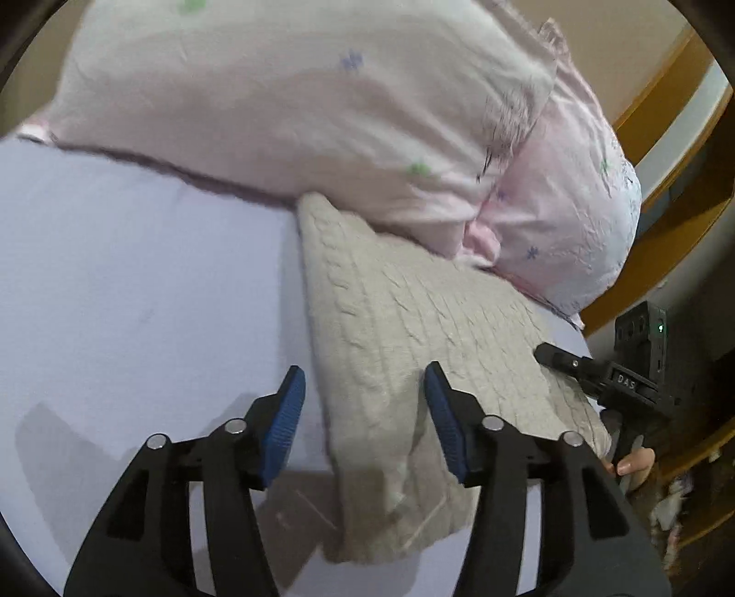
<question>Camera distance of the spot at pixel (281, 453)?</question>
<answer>0.080 m.</answer>
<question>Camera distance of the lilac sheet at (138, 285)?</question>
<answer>0.119 m.</answer>
